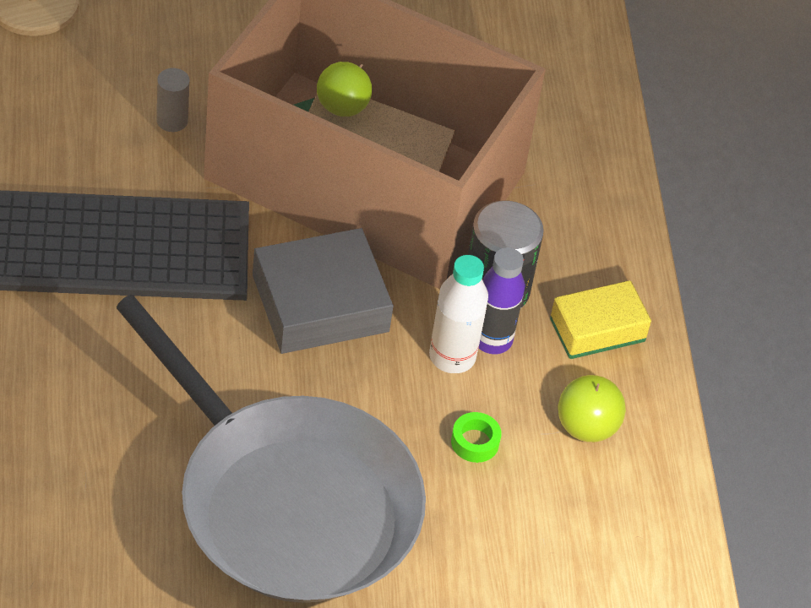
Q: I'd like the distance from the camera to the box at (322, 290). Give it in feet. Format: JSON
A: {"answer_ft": 8.4}
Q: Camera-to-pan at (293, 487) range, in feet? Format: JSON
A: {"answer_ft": 8.1}
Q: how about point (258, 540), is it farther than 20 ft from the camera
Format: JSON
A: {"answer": false}
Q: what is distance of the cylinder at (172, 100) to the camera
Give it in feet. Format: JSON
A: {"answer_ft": 8.9}
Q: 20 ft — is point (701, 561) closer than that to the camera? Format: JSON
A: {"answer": true}
